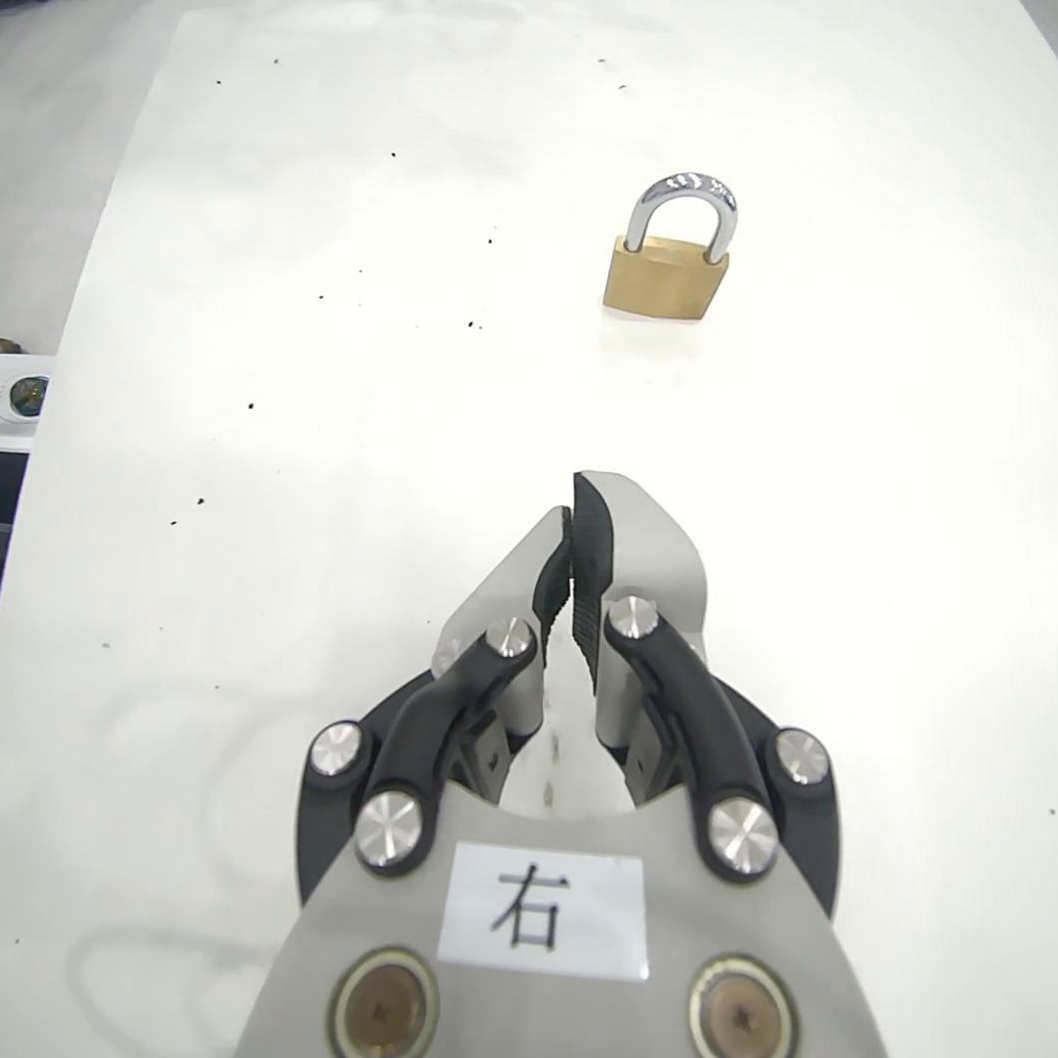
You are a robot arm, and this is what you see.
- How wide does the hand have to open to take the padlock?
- ~4.1 cm
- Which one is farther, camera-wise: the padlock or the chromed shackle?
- the padlock
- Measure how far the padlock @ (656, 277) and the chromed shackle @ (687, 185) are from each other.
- ~3.9 cm
